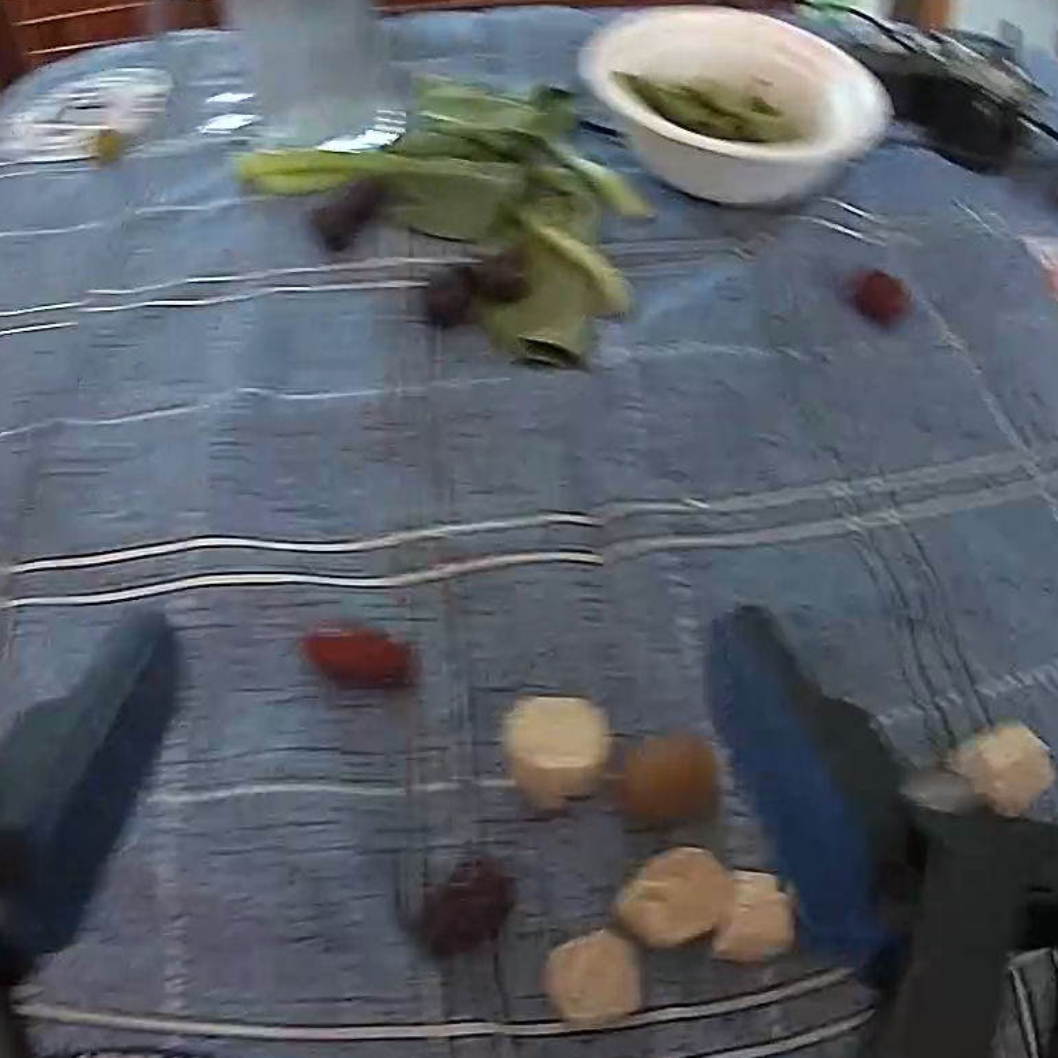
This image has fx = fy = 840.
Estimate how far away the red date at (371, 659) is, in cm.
24.1
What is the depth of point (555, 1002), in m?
0.16
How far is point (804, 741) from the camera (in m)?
0.08
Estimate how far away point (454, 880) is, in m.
0.18
